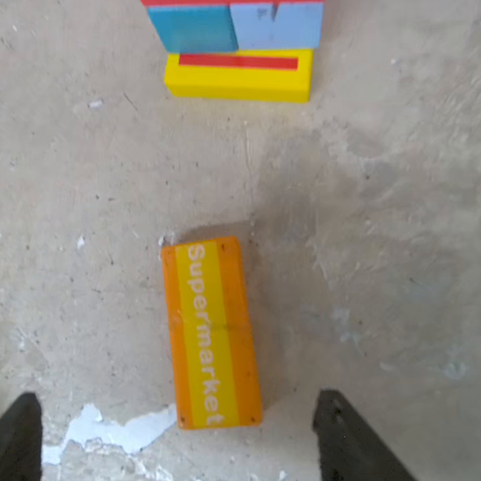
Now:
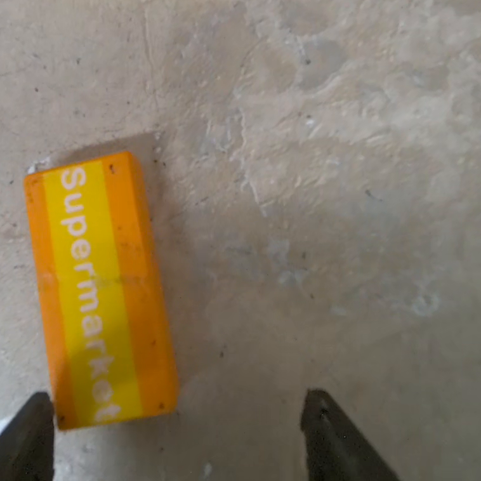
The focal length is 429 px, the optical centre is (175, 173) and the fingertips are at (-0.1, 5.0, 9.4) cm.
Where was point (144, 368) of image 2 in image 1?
[241, 391]
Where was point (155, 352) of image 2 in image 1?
[248, 381]
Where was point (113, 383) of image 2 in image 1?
[219, 399]
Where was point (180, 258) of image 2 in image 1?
[266, 315]
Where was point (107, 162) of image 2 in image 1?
[220, 243]
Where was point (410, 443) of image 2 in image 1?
[440, 476]
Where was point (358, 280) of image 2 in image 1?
[402, 345]
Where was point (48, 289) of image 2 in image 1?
[176, 328]
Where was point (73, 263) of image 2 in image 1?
[194, 312]
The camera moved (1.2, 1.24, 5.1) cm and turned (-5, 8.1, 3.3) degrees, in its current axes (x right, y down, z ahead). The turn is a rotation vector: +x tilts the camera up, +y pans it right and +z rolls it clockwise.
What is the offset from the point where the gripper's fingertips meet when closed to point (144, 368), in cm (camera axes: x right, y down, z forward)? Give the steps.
Same point in image 1: (241, 391)
Lens distortion: small
With the camera's turn undone = (241, 391) rotated by (5, -8.1, -3.3) degrees = (189, 341)
Shift in x = 189 - 144 = 45 px
Pixels from centre = 189 - 175 = 14 px
Depth = (focal length * move right - pixels from centre * move ahead) / shift = (429 * 1.2 - 14 * 5.1) / 45 = (514.8 - 71.4) / 45 = 443.4 / 45 = 9.9 cm
Right of the camera: about -0.7 cm
Down from the camera: about 4.2 cm
Offset = (right, down, depth) - fingertips = (-0.7, 4.2, 9.9) - (-0.1, 5.0, 9.4) = (-0.6, -0.8, 0.5) cm
Between the fingers? maybe
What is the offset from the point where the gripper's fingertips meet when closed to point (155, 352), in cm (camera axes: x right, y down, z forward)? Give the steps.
Same point in image 1: (248, 381)
Lens distortion: small
With the camera's turn undone = (248, 381) rotated by (5, -8.1, -3.3) degrees = (195, 331)
Shift in x = 195 - 155 = 40 px
Pixels from centre = 195 - 175 = 20 px
Depth = (focal length * move right - pixels from centre * move ahead) / shift = (429 * 1.2 - 20 * 5.1) / 40 = (514.8 - 102) / 40 = 412.8 / 40 = 10.3 cm
Right of the camera: about -0.5 cm
Down from the camera: about 4.0 cm
Offset = (right, down, depth) - fingertips = (-0.5, 4.0, 10.3) - (-0.1, 5.0, 9.4) = (-0.4, -1.0, 0.9) cm
Between the fingers? maybe
